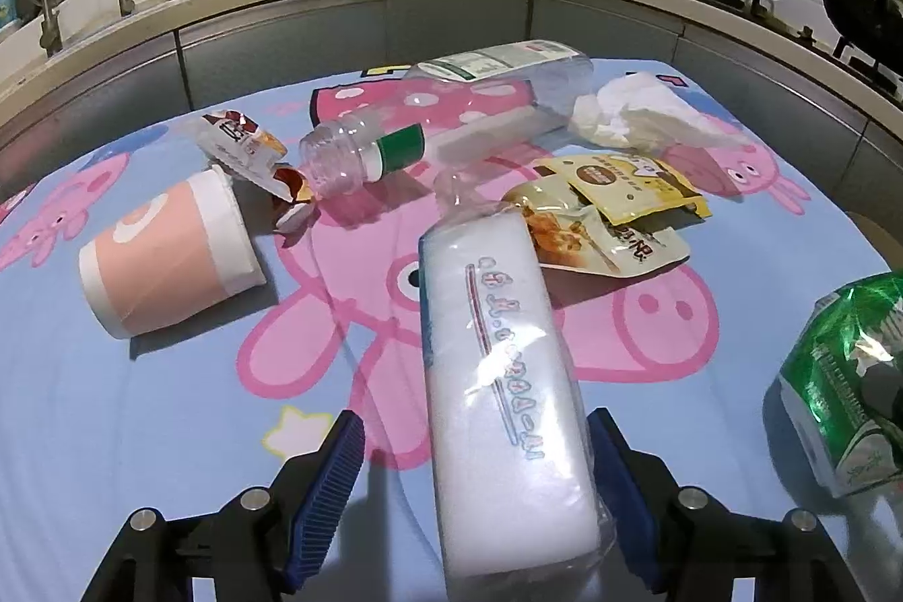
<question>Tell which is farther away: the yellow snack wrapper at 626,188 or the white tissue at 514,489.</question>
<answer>the yellow snack wrapper</answer>
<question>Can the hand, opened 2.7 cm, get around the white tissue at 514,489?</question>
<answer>no</answer>
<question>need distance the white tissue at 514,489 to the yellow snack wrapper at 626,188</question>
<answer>18.0 cm</answer>
